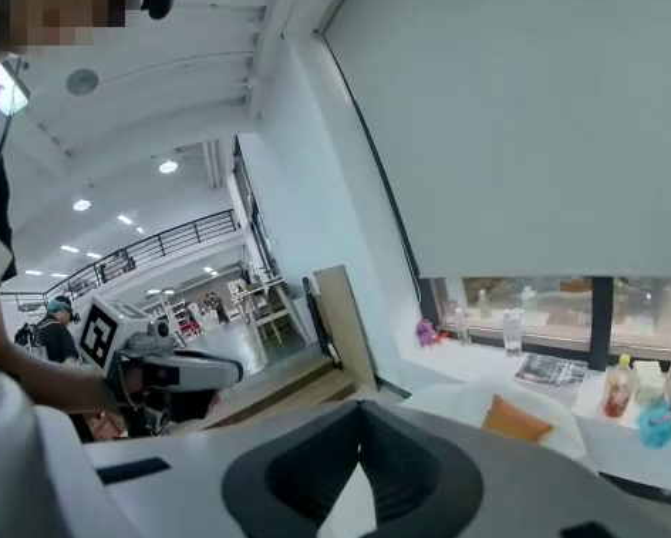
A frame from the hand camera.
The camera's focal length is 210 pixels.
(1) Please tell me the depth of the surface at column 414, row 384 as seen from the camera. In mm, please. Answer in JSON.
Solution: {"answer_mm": 1108}
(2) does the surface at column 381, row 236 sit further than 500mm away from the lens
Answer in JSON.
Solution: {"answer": true}
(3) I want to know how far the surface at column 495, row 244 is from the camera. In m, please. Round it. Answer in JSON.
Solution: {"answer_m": 0.73}
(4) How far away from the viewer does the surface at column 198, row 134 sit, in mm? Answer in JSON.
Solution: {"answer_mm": 1853}
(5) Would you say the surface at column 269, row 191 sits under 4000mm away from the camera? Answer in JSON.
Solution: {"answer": true}
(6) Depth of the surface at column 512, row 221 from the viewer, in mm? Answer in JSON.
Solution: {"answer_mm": 642}
